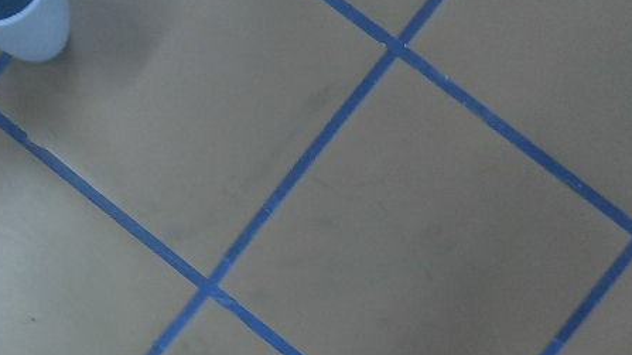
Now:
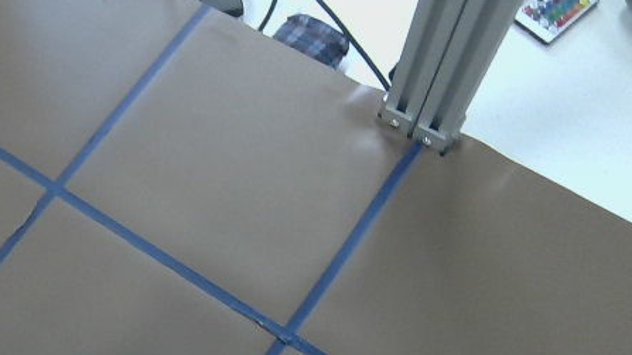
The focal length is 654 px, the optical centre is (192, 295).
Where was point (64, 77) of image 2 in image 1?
out of view
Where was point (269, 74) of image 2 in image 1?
out of view
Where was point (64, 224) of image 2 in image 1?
out of view
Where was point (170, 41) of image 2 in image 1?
out of view
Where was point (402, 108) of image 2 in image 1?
out of view
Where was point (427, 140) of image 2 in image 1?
out of view
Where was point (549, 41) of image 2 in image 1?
out of view
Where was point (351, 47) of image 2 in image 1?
out of view
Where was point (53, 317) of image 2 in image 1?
out of view
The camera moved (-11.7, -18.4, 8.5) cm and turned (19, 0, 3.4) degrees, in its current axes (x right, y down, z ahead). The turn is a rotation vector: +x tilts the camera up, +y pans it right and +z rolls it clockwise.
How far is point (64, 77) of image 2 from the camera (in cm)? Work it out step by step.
In image 1: out of view, so can't triangulate
Depth by eye ≈ 63.1 cm
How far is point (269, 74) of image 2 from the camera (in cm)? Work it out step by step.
In image 1: out of view, so can't triangulate
Depth by eye ≈ 61.1 cm
